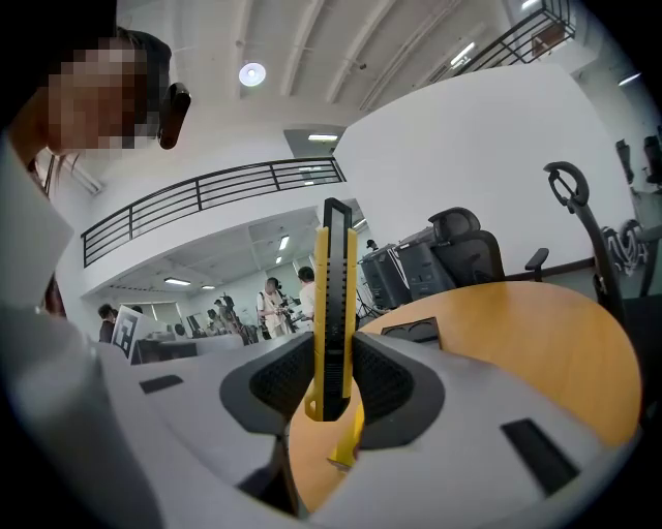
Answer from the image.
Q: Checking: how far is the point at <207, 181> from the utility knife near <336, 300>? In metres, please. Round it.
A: 3.9
